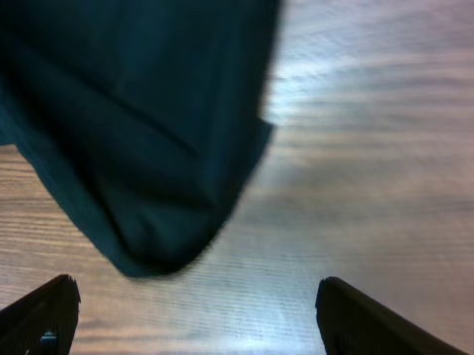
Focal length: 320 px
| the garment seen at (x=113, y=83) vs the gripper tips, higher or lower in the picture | higher |
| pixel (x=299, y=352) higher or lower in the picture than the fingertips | lower |
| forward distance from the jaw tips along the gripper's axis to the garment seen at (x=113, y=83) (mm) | 135 |
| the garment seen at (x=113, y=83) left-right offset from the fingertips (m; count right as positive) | -0.053 |
